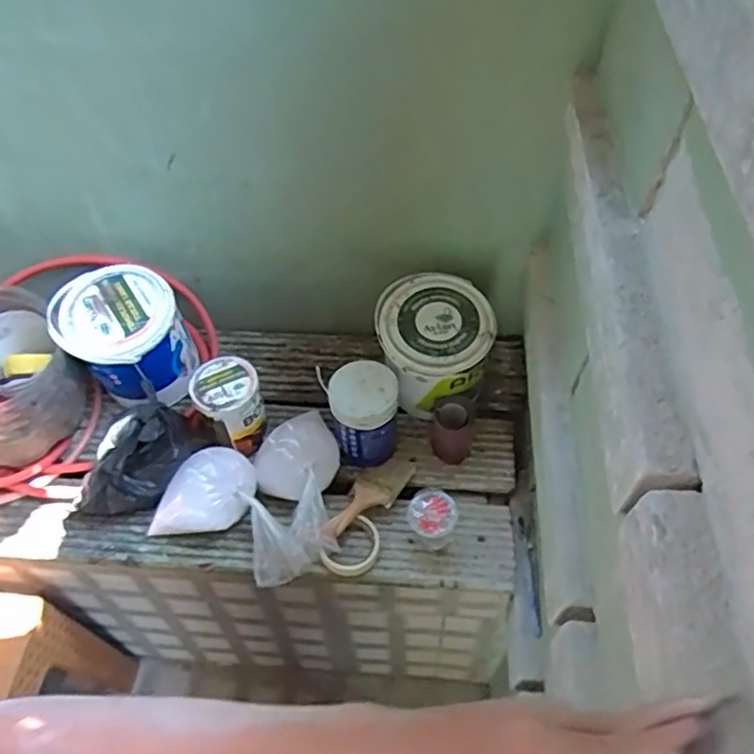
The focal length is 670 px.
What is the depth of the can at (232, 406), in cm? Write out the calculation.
Opposite edges: (238, 356), (238, 451)
Actual span ≈ 15.9 cm
Apparent span = 451 − 356 = 95 px
Distance = focal length × actual span / apparent span = 670 × 15.9 / 95 = 112.1 cm
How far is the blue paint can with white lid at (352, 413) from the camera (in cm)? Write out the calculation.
Opposite edges: (358, 360), (358, 466)
Actual span ≈ 17.6 cm
Apparent span = 466 − 360 = 106 px
Distance = focal length × actual span / apparent span = 670 × 17.6 / 106 = 111.2 cm
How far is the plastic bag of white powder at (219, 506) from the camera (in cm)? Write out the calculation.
Opposite edges: (162, 496), (310, 562)
Actual span ≈ 25.4 cm
Apparent span = √((310 − 162)² + (562 − 496)²) = 162 px
Distance = focal length × actual span / apparent span = 670 × 25.4 / 162 = 105.0 cm
